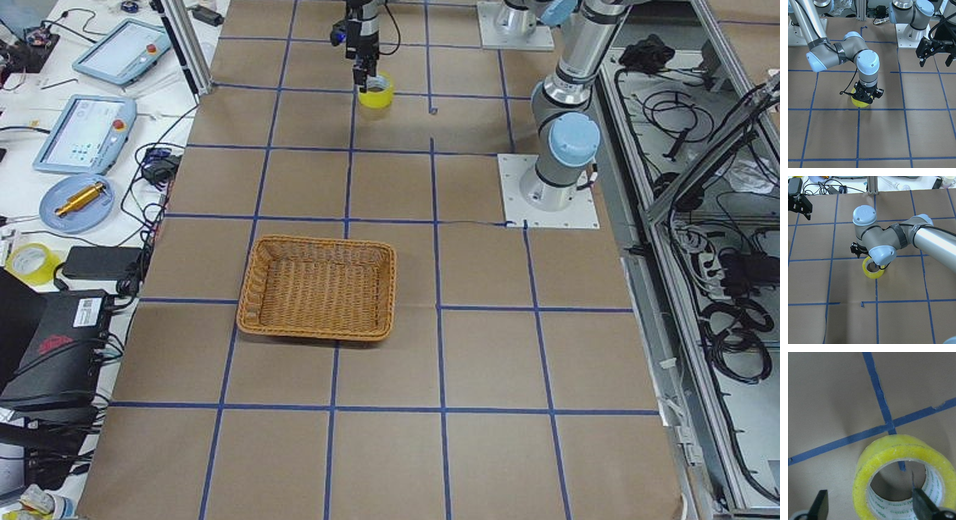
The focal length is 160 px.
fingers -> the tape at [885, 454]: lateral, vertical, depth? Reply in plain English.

To get to the tape at [885, 454]: 15mm right, 41mm up and 5mm forward.

